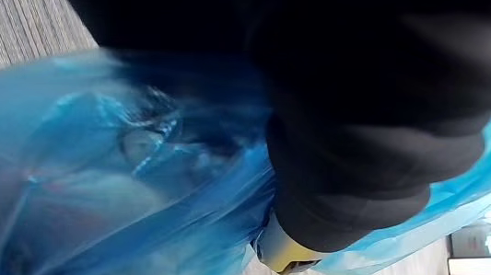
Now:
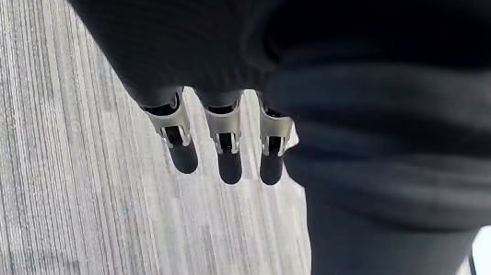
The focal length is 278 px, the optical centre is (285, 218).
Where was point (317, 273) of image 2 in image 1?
on the gripper
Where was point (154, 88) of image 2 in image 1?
on the gripper
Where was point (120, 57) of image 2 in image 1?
on the gripper
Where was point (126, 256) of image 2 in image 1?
out of view
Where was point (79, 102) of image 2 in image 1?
out of view
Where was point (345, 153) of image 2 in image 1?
on the gripper
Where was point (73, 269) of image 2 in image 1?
out of view
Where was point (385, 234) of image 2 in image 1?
on the gripper
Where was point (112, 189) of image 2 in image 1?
out of view
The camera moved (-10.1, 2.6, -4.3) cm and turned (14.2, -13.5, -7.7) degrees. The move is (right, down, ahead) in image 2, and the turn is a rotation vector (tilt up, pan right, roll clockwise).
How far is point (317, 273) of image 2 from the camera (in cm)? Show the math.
Match in image 1: it moves with the camera, so can't triangulate
Estimated depth ≈ 7.8 cm
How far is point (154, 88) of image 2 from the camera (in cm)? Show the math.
Match in image 1: it moves with the camera, so can't triangulate
Estimated depth ≈ 8.6 cm
